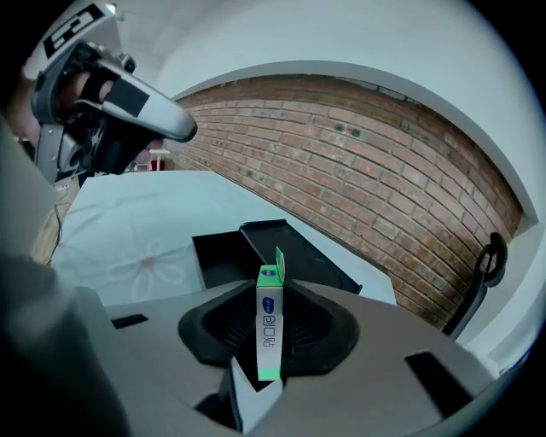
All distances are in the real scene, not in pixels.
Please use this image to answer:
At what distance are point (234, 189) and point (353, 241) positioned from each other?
0.630 meters

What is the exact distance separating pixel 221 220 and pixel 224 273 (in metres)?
0.195

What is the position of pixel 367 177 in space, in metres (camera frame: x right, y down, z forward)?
(0.367, -0.155, 0.423)

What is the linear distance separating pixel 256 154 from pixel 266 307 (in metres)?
0.717

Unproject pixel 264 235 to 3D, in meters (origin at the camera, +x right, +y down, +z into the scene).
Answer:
(-0.016, 0.040, 0.268)

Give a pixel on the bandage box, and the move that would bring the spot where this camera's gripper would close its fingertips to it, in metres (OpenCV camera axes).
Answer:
(270, 329), offset (0.005, 0.045, -0.015)

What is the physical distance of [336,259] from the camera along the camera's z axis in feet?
1.298

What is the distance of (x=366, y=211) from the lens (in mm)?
449

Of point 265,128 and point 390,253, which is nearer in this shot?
point 390,253

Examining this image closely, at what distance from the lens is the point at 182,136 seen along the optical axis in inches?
3.15

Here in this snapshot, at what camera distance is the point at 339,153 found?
45.7 cm

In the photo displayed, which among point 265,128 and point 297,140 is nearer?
point 297,140

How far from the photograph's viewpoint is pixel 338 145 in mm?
453

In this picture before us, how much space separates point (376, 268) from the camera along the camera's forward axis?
417mm

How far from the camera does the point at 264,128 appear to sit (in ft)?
1.986

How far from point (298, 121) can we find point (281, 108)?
0.423ft

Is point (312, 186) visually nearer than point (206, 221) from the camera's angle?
No

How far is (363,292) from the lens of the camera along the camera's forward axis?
28.7 cm
